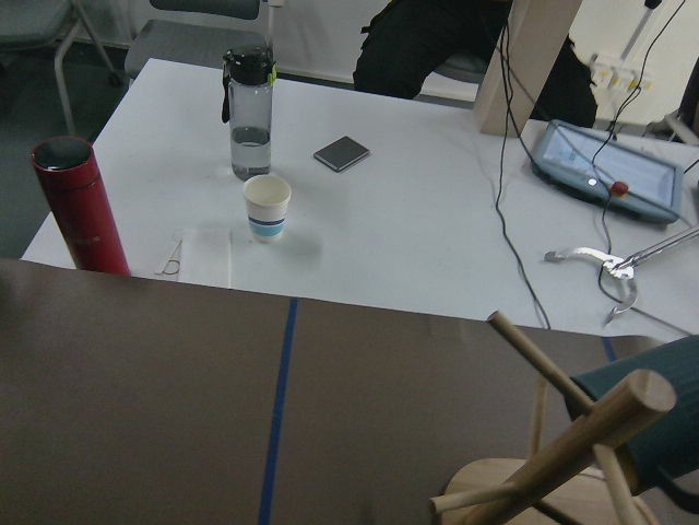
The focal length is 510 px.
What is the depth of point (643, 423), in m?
0.27
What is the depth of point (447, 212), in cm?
100.2
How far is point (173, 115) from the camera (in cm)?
100.8
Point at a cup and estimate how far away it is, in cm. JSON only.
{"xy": [268, 191], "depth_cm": 79.4}
